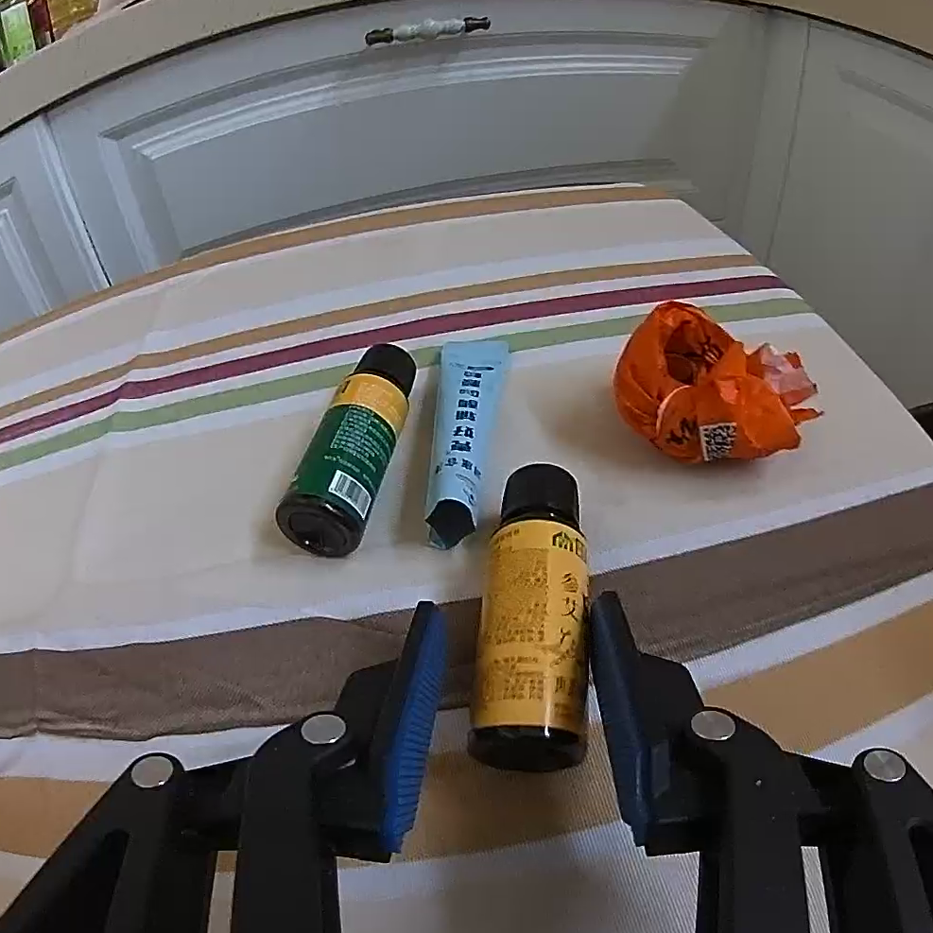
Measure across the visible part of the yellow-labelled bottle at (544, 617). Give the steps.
True span ≈ 2.2 cm
Endpoints: (480, 615), (588, 620)
Span in pixels = √((588 - 480)² + (620 - 615)²) = 108 px
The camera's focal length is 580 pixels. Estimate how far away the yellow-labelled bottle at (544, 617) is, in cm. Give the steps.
Depth = focal length × true span / span in pixels = 580 × 2.2 / 108 = 11.8 cm
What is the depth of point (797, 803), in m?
0.059
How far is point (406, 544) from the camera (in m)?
0.152
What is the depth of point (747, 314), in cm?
21.9
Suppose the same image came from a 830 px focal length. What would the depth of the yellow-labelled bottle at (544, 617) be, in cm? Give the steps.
Depth = focal length × true span / span in pixels = 830 × 2.2 / 108 = 16.9 cm
